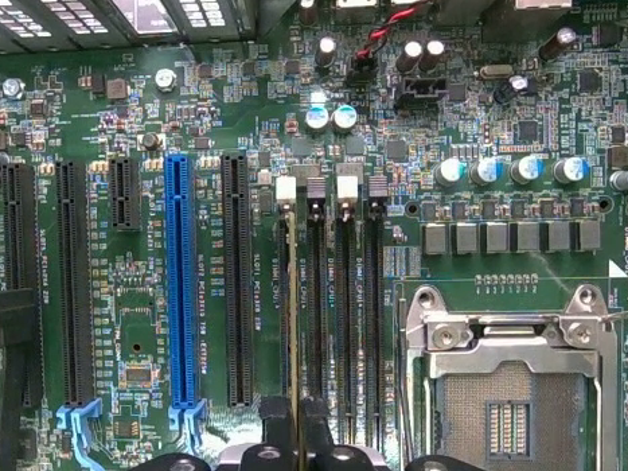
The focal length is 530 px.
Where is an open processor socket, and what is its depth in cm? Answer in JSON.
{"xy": [506, 409], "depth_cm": 18.9}
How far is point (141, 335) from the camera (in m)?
0.201
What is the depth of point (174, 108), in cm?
19.8
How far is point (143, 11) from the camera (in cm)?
18.1
